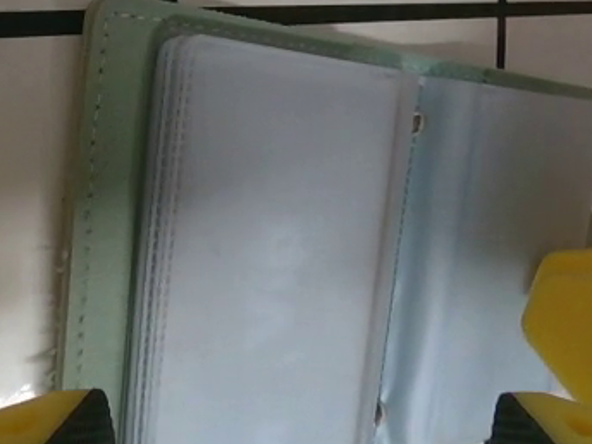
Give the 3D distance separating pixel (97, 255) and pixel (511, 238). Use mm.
110 mm

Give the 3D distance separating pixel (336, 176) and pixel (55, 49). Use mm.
59 mm

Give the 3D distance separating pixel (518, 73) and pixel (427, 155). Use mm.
52 mm

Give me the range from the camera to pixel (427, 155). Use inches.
6.1 in

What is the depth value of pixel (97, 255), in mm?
113 mm

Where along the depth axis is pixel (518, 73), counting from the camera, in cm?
18.6 cm

